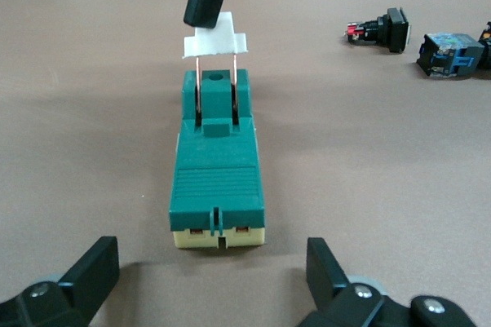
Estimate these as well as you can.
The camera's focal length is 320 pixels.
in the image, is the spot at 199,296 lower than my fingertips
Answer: yes
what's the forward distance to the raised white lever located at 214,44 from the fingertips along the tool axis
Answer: 0.055 m
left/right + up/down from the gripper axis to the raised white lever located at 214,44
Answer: 0.001 m left, 0.119 m up
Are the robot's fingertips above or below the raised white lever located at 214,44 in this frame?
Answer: below
